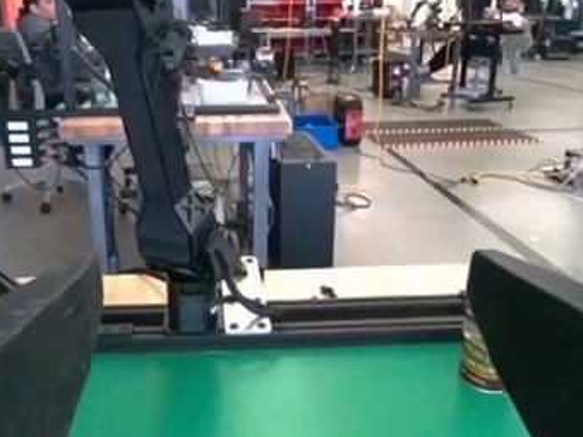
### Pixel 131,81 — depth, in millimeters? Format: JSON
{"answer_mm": 458}

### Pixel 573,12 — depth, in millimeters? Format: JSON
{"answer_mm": 4782}

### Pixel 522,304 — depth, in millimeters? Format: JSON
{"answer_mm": 95}

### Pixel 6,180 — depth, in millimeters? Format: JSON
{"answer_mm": 3589}

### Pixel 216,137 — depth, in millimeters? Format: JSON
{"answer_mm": 1796}

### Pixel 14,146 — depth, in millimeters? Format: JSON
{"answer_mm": 1892}

